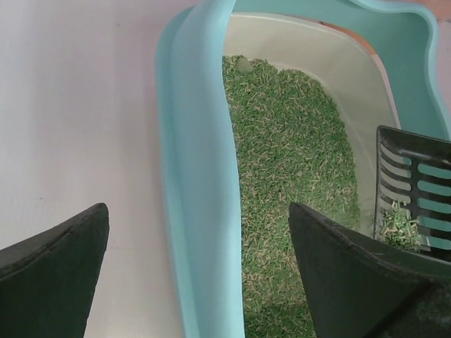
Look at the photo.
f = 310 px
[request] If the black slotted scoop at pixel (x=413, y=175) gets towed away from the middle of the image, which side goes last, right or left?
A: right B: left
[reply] B
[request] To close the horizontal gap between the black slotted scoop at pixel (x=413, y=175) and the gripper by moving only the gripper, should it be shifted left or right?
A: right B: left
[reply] A
